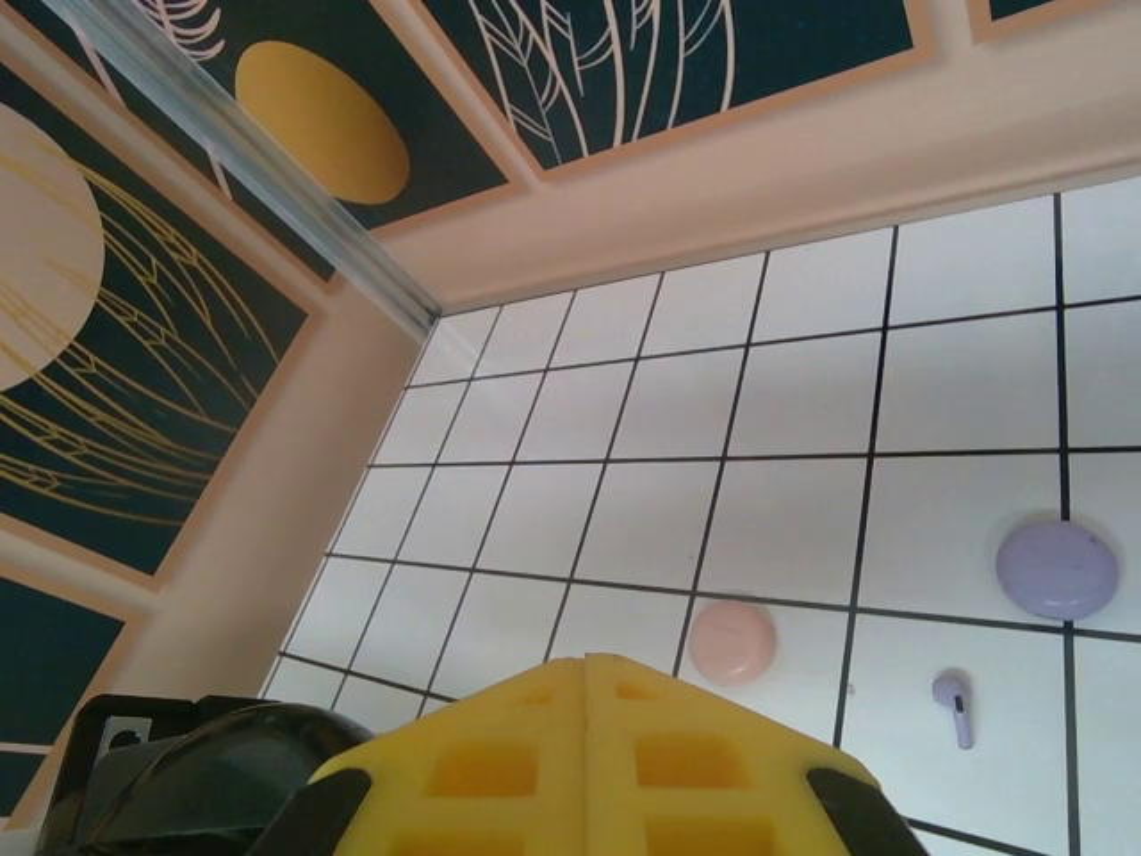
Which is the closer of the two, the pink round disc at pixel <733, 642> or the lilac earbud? lilac earbud
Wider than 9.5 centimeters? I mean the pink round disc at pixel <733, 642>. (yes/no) no
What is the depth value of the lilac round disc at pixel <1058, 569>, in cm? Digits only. 33.2
